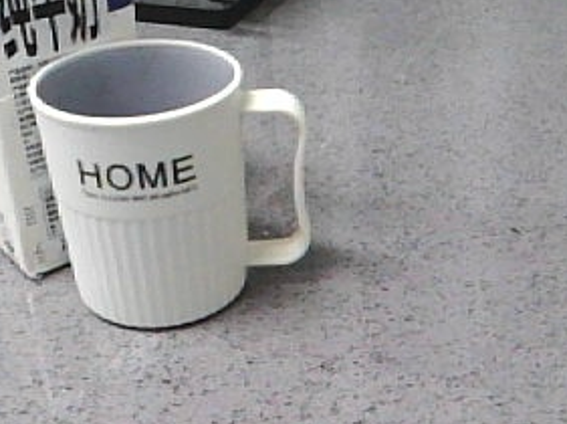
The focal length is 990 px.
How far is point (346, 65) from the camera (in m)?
0.622
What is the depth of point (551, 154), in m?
0.506
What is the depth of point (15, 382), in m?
0.385
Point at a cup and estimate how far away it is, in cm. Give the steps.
Location: (144, 265)
Opposite edges: (151, 41), (216, 309)
Apparent size = sqrt((216 - 151)**2 + (309 - 41)**2) = 276 px
Real size ~ 11.0 cm
Distance = focal length * real size / apparent size = 990 * 11.0 / 276 = 39.5 cm
